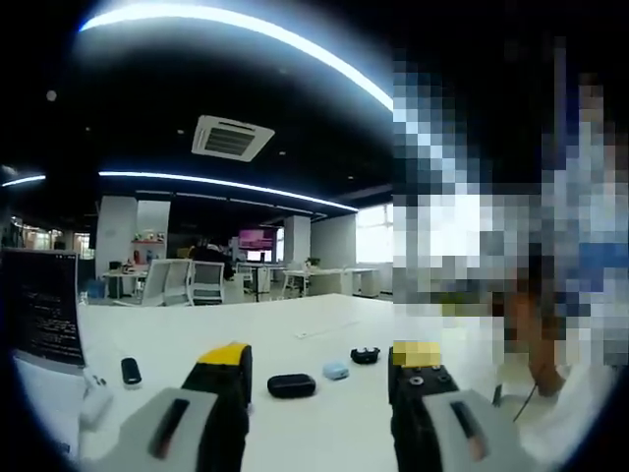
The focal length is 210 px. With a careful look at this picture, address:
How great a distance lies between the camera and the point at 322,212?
6362 mm

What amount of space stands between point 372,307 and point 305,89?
2.055 meters

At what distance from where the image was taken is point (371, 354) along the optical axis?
0.456 meters

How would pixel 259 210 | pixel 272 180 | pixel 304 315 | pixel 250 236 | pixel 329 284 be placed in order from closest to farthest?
pixel 304 315
pixel 250 236
pixel 272 180
pixel 329 284
pixel 259 210

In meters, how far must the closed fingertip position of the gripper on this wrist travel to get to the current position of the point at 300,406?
0.285

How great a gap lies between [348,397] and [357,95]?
2411mm

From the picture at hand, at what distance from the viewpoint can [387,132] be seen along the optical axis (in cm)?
240.7

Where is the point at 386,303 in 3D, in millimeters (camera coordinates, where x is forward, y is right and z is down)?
(1125, 390, 314)

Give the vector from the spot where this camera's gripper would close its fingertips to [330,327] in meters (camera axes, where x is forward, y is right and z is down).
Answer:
(0.617, 0.047, 0.246)

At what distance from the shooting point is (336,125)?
229.7cm

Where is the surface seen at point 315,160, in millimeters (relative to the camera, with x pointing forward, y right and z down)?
(3239, -50, -1463)

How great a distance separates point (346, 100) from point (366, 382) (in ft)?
7.918

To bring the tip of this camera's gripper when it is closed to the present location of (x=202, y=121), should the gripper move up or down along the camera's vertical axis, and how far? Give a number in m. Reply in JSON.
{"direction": "up", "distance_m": 1.383}

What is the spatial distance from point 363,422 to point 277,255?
575.7cm

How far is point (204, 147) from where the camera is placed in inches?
83.03

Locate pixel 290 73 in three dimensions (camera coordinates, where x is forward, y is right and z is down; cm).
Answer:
(139.7, -26.4, -162.5)

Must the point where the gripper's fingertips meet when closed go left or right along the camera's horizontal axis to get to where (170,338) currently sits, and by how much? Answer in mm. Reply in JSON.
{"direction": "left", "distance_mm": 479}

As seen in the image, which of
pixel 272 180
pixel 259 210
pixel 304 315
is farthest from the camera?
pixel 259 210

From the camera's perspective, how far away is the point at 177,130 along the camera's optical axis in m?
1.844

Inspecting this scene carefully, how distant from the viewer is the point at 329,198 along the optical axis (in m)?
5.221

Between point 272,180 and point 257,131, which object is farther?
point 272,180

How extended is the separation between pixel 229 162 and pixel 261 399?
3.535 meters

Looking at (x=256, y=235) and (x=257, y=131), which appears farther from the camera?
(x=256, y=235)

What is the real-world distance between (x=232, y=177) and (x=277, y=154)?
4.171ft

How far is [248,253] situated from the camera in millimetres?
3347

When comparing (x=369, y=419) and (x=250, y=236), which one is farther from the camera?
(x=250, y=236)

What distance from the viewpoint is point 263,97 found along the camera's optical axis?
170.4 centimetres
